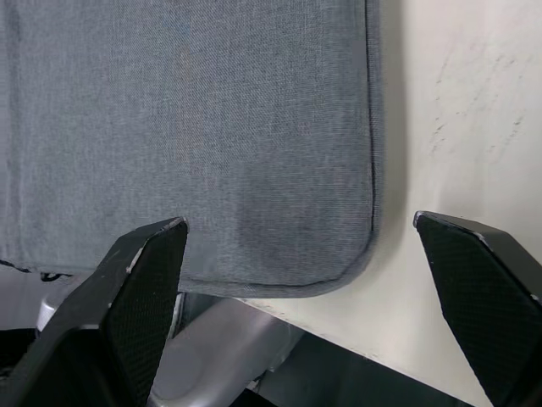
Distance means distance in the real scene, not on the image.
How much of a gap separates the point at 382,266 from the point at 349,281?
1.3 cm

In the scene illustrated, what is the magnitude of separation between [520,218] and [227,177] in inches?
3.90

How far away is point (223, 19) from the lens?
13.4 cm

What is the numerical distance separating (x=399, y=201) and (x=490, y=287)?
0.051 meters

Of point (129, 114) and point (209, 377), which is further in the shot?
point (209, 377)

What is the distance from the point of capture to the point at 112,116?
0.533 feet

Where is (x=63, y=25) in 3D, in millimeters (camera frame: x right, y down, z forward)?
(-115, -97, 183)

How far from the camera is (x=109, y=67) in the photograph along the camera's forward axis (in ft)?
0.537

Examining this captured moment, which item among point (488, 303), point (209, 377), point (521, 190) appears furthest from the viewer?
point (209, 377)

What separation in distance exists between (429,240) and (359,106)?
0.050 m

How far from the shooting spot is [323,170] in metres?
0.117

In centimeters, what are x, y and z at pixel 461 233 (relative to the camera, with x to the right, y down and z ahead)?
(4.5, 0.8, 7.9)

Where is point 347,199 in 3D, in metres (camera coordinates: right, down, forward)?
(0.026, 0.000, 0.116)

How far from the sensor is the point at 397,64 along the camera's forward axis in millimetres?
118

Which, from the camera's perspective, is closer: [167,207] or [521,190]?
[521,190]

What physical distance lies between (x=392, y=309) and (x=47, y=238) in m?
0.186

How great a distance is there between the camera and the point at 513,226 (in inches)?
3.99

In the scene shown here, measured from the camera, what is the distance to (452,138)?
11.2 cm

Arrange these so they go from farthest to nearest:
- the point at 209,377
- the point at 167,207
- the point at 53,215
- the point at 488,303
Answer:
1. the point at 209,377
2. the point at 53,215
3. the point at 167,207
4. the point at 488,303

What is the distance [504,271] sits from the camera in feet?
0.212

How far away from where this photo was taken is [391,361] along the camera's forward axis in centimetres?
11.5

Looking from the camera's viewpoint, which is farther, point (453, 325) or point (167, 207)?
point (167, 207)

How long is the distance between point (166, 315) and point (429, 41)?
0.401 feet
